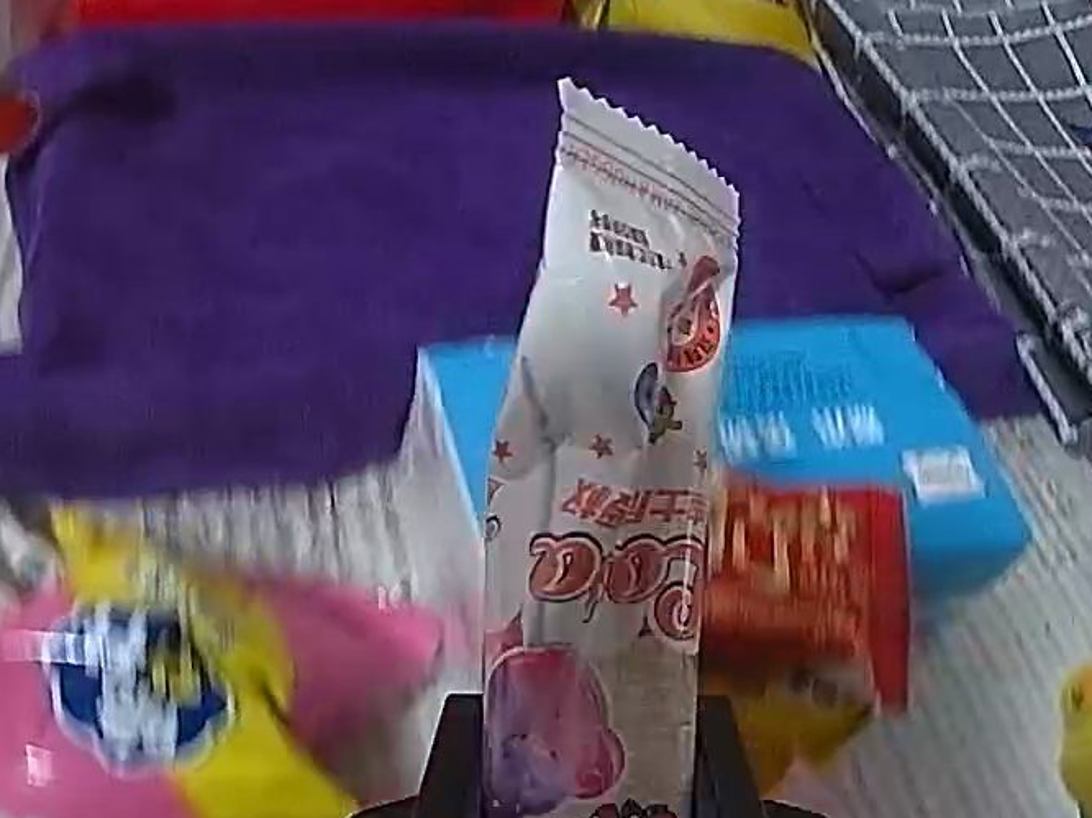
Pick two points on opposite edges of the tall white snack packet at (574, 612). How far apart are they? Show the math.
Physical span ≈ 2.2 cm
Endpoints: (485, 608), (702, 619)
Apparent span = √((702 − 485)² + (619 − 608)²) = 217 px
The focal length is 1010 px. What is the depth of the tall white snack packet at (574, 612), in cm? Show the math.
Depth = focal length × physical span ÷ apparent span = 1010 × 2.2 ÷ 217 = 10.2 cm
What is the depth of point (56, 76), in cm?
32.1
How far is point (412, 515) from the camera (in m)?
0.282
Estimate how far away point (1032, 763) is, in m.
0.280
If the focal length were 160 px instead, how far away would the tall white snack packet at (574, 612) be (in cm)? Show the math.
Depth = focal length × physical span ÷ apparent span = 160 × 2.2 ÷ 217 = 1.6 cm
